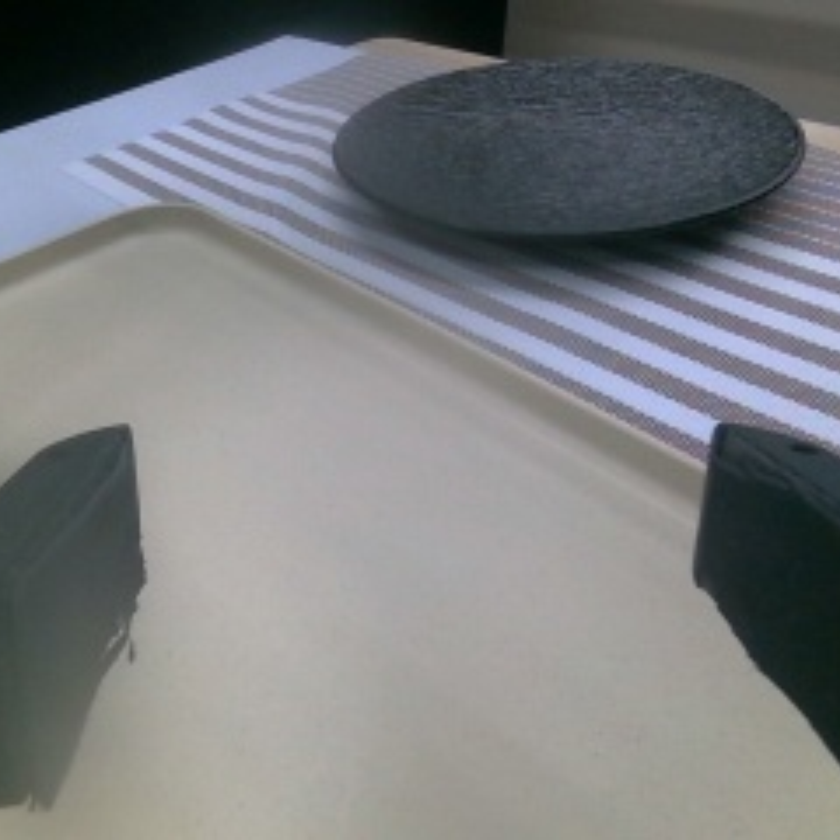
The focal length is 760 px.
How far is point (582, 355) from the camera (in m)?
0.259
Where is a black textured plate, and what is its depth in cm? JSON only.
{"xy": [568, 148], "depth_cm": 36.7}
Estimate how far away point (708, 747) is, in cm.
15.2
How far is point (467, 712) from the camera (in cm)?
16.3
